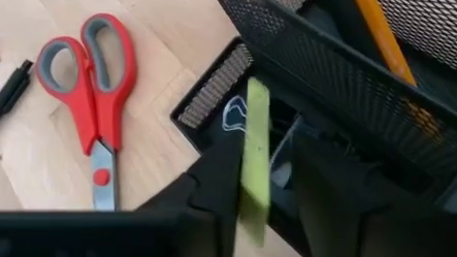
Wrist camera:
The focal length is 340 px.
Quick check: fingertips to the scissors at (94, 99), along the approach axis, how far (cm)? 10.2 centimeters
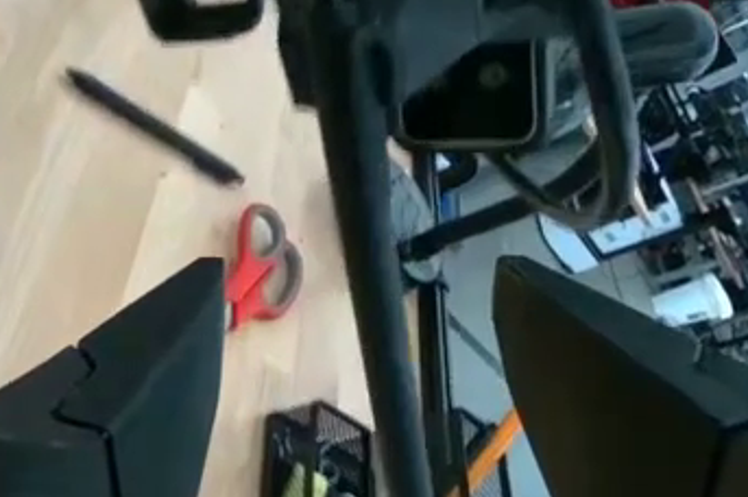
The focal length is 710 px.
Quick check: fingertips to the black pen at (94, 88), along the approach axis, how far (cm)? 30.0 centimeters
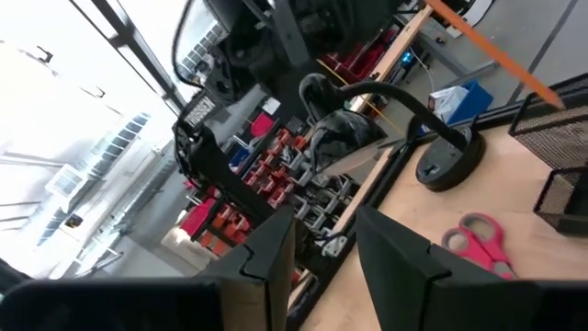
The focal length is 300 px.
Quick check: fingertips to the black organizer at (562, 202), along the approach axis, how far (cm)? 16.4 centimeters
